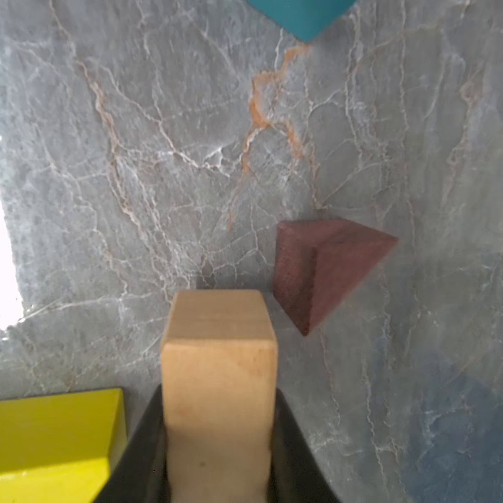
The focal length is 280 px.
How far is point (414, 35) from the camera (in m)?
0.103
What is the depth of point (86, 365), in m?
0.110
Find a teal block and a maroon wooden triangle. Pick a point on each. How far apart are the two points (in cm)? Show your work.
Teal block: at (302, 16), depth ≈ 8.3 cm
Maroon wooden triangle: at (325, 271), depth ≈ 8.6 cm
Gap across the image ≈ 7.0 cm
Depth gap = 8.6 - 8.3 = 0.3 cm
Distance = √(gap across the image² + depth gap²) = √(7.0² + 0.3²) = 7.0 cm
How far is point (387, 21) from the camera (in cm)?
10.0
